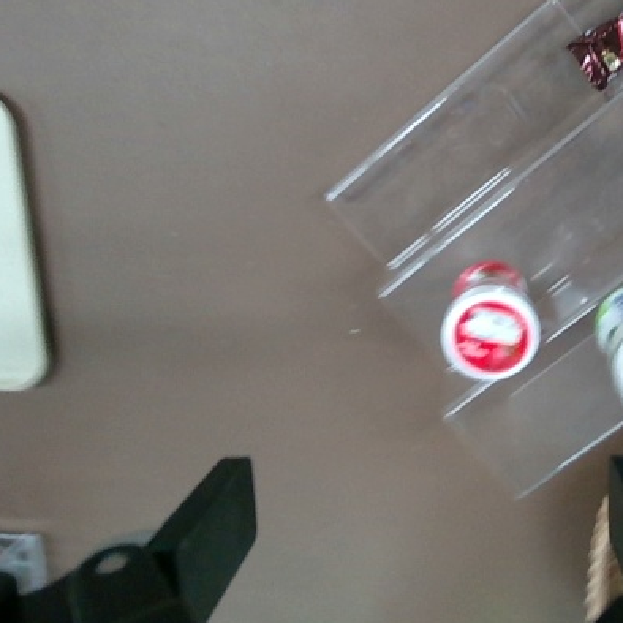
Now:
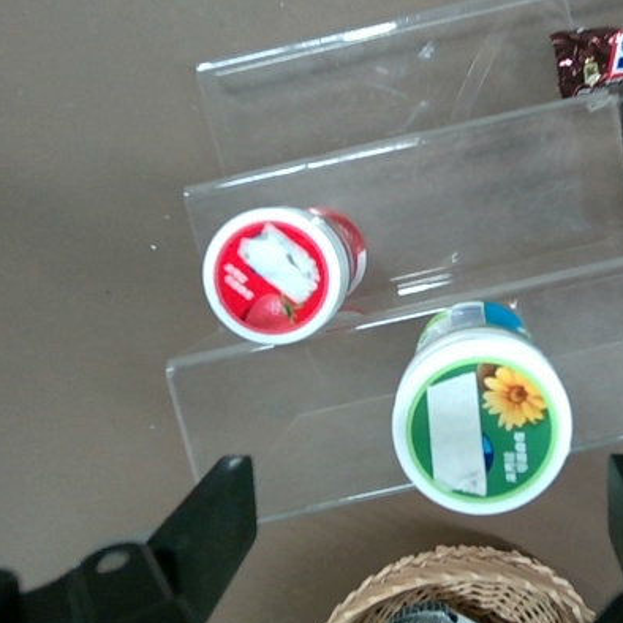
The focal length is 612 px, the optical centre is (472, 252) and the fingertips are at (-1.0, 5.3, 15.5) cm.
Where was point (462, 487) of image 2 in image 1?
out of view
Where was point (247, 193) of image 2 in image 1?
[420, 277]
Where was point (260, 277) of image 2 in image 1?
[484, 341]
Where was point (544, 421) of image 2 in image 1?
out of view
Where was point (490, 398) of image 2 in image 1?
out of view
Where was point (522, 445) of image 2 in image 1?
out of view
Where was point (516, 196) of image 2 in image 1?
[605, 188]
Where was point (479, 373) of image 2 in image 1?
out of view
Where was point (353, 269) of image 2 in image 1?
[533, 305]
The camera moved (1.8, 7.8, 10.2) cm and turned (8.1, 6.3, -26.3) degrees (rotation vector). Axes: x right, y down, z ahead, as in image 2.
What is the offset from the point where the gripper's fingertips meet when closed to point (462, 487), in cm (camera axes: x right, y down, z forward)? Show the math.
Match in image 1: out of view, so can't triangulate
Depth by eye: about 18.5 cm
Right of the camera = (x - centre x) * depth / focal length = (462 - 472) * 18.5 / 612 = -0.3 cm
Down from the camera = (y - centre y) * depth / focal length = (487 - 252) * 18.5 / 612 = 7.1 cm
From the fingertips = (right, down, depth) - fingertips = (-0.3, 7.1, 18.5) - (-1.0, 5.3, 15.5) = (0.7, 1.8, 3.0) cm
If I closed now, would that point be between the fingertips? no
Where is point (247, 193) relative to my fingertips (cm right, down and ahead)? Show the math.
Match in image 1: (420, 277)
Lens distortion: small
With the camera's turn undone = (420, 277) rotated by (-8.1, -6.3, 26.3) degrees = (327, 321)
Shift in y = 321 - 193 = 128 px
Pixels from centre = 321 - 252 = 69 px
Depth = (focal length * move down - pixels from centre * move ahead) / shift = (612 * 7.8 - 69 * 10.2) / 128 = (4773.6 - 703.8) / 128 = 4069.8 / 128 = 31.8 cm
Right of the camera = (x - centre x) * depth / focal length = (247 - 472) * 31.8 / 612 = -11.7 cm
Down from the camera = (y - centre y) * depth / focal length = (193 - 252) * 31.8 / 612 = -3.1 cm
From the fingertips = (right, down, depth) - fingertips = (-11.7, -3.1, 31.8) - (-1.0, 5.3, 15.5) = (-10.7, -8.4, 16.3) cm
If I closed now, would that point be between the fingertips? no
